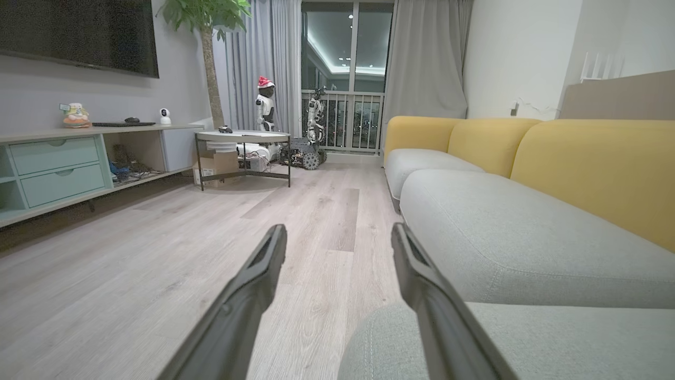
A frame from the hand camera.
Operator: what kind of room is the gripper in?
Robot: It's in a living room.
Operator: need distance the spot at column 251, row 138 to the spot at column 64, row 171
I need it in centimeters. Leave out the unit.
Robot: 114
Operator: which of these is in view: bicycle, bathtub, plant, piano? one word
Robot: Plant
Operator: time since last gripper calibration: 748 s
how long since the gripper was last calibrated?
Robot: It was last calibrated 748 s ago.
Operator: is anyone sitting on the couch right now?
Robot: No, the couch is empty.
